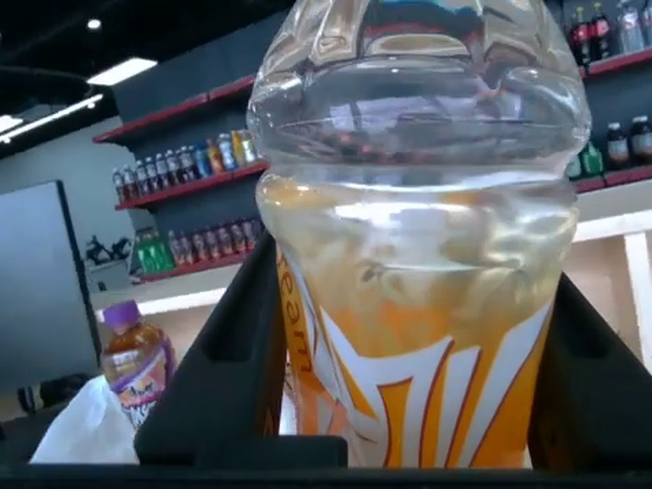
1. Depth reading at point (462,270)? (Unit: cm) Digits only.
7.6
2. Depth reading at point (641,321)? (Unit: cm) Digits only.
41.6
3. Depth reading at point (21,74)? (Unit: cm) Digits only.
328.3
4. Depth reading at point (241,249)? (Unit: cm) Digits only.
204.3
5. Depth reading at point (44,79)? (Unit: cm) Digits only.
343.1
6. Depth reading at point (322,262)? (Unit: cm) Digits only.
8.2
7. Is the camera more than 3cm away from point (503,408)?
yes
